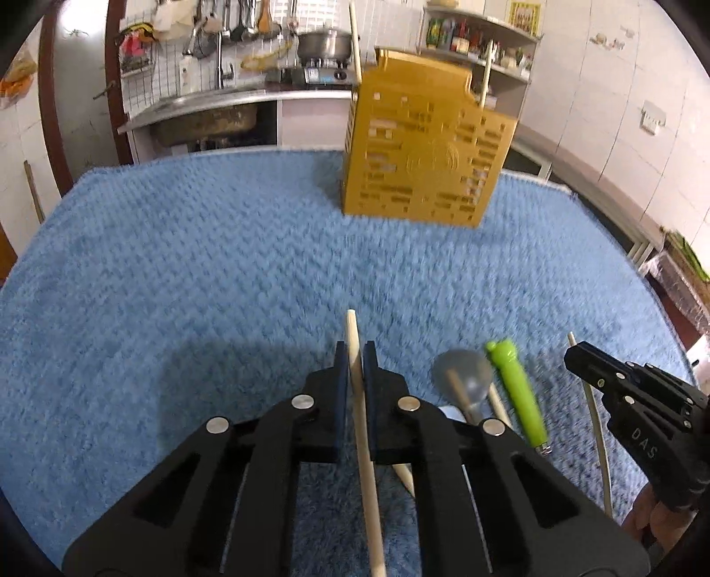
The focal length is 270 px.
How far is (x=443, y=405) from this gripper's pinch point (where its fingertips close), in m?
0.065

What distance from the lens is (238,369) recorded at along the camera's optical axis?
0.144 meters

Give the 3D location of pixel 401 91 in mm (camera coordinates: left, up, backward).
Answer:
(-37, 151, -176)

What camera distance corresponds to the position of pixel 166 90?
90.3 cm

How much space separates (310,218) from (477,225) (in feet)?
0.594

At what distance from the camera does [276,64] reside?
41.70 inches

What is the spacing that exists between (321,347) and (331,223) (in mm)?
127

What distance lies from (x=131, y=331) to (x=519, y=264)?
0.351 m

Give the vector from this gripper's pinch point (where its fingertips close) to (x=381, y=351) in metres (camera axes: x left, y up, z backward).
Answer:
(-0.017, -0.008, -0.036)

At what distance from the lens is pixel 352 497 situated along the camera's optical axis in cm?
10.4

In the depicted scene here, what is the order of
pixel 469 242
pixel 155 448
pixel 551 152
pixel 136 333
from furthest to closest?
pixel 551 152 > pixel 469 242 > pixel 136 333 > pixel 155 448

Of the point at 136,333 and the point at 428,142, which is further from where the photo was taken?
the point at 428,142

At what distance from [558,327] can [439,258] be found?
0.133 metres

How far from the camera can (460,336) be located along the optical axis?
0.592ft

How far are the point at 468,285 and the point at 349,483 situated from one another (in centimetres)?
17.4

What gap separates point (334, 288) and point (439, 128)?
16.2cm

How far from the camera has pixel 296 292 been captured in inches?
7.43

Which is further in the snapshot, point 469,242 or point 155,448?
point 469,242

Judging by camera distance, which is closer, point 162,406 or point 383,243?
point 162,406

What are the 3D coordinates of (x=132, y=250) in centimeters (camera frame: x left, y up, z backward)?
(20.9, 3.0, -19.5)

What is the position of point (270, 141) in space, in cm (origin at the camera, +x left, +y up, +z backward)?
(36.3, 60.5, -102.6)

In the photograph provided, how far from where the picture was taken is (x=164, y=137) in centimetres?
76.2

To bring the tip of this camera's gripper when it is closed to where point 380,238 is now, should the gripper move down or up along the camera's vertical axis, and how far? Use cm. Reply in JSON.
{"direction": "up", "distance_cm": 7.5}

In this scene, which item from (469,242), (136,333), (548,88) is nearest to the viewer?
(136,333)

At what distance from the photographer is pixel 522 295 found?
21.7 cm

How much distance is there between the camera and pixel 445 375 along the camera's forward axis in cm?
15.4

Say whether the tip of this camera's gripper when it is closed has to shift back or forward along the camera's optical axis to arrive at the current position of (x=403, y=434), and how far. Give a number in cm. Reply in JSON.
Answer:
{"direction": "back", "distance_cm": 6.5}
